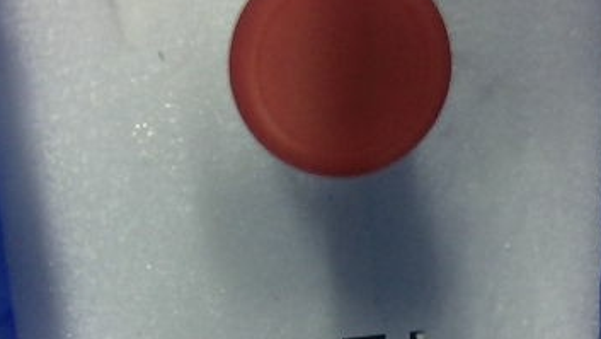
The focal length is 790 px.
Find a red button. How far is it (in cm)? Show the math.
Location: (339, 43)
Opposite edges: (230, 63), (450, 63)
Size in pixels = 450 - 230 = 220 px
Real size: about 3.8 cm
Depth = focal length * real size / size in pixels = 790 * 3.8 / 220 = 13.6 cm
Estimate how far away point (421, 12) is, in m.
0.133
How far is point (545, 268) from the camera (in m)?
0.225
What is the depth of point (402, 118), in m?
0.138
